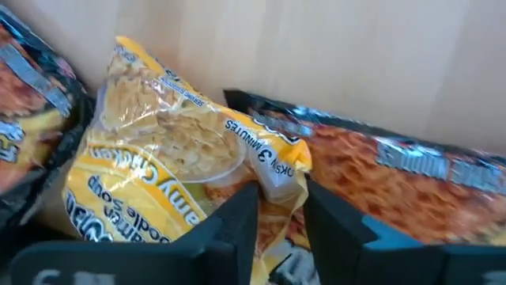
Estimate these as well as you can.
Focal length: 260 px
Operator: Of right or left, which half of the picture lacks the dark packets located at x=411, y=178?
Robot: left
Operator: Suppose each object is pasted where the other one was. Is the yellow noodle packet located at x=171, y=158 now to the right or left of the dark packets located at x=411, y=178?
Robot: right
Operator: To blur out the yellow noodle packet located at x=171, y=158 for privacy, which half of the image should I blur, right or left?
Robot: left
